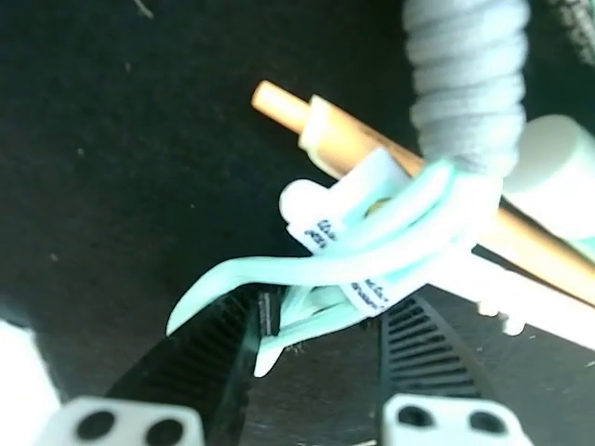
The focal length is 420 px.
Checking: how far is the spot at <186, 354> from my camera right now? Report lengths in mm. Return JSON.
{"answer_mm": 94}
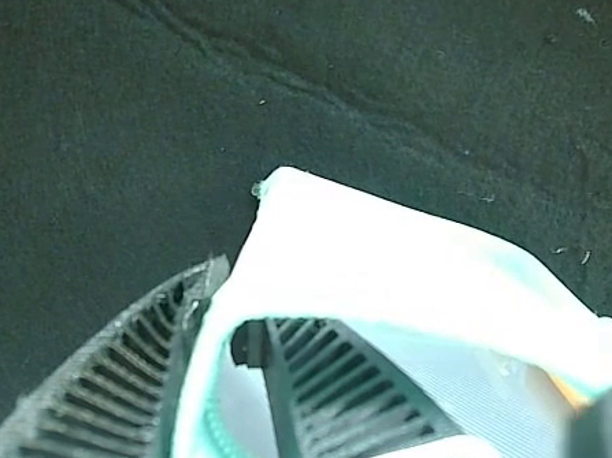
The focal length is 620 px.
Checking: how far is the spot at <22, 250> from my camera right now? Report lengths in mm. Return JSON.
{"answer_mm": 268}
